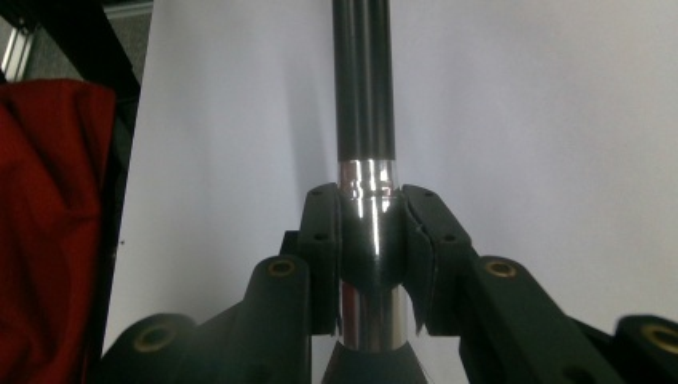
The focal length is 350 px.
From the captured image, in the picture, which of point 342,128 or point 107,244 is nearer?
point 342,128

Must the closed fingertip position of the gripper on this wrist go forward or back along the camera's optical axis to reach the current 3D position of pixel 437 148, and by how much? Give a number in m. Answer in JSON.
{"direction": "forward", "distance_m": 0.076}

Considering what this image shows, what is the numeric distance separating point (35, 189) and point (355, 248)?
23.8 cm

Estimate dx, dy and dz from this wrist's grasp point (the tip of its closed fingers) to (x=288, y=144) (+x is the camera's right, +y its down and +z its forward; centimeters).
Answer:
(-3.6, -3.2, 8.0)

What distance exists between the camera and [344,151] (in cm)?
8.3

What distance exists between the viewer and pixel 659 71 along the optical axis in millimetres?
200

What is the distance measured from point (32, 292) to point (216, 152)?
0.145 metres

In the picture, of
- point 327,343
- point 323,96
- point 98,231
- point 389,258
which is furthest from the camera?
point 98,231

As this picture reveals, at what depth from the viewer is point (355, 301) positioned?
0.275 ft

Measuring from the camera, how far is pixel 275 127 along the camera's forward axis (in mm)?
198

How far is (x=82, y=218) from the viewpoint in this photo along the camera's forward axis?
222mm

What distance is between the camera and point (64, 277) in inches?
8.56

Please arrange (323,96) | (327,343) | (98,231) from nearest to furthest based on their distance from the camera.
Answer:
(327,343) → (323,96) → (98,231)

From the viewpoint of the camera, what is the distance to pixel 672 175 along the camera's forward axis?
0.177 m

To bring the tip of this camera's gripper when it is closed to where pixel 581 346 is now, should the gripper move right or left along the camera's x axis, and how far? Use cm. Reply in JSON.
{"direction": "right", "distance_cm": 2.5}

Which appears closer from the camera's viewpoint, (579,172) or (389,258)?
(389,258)

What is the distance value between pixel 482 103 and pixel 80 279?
0.266 metres

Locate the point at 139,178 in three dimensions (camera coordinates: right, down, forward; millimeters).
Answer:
(-109, -7, 190)

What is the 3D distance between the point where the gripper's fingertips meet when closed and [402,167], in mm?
79

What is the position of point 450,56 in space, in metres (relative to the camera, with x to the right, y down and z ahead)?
(0.068, -0.081, 0.210)

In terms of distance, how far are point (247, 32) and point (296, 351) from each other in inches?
8.78

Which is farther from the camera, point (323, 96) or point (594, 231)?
point (323, 96)

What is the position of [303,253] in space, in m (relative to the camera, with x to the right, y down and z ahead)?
(-0.007, 0.012, 0.068)

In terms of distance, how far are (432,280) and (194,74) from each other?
202mm

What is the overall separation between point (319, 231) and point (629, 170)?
190 millimetres

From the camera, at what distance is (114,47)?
1.319 ft

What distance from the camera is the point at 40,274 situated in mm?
214
